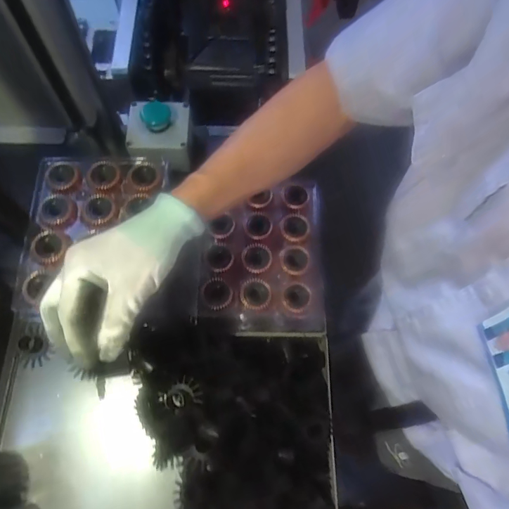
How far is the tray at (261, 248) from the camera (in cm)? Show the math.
Edges: (289, 181), (289, 333)
Physical size: about 19.1 cm
Size in the image = 333 - 181 = 152 px
Focal length: about 410 px
Depth = focal length * physical size / size in the image = 410 * 19.1 / 152 = 51.5 cm
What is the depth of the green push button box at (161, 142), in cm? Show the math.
Edges: (173, 102), (173, 170)
Physical size: about 8.9 cm
Size in the image = 170 - 102 = 68 px
Depth = focal length * physical size / size in the image = 410 * 8.9 / 68 = 53.7 cm
